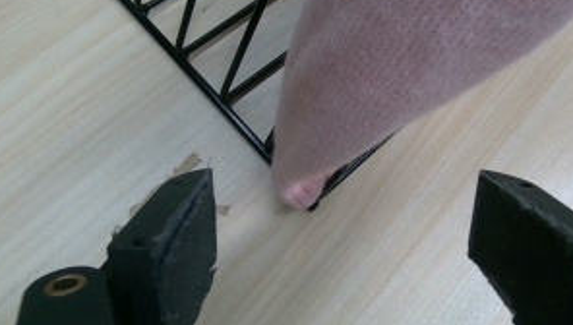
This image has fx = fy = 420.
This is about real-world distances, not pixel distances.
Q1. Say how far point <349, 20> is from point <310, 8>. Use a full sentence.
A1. A string stretched from point <349, 20> to point <310, 8> would measure 0.016 meters.

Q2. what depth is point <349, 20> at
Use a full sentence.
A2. In camera coordinates, point <349, 20> has a depth of 0.089 meters.

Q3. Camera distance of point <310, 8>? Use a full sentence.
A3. Point <310, 8> lies at roughly 0.101 meters from the camera.

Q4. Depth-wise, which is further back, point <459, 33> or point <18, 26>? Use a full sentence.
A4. Out of point <459, 33> and point <18, 26>, the one further from the camera is point <18, 26>.

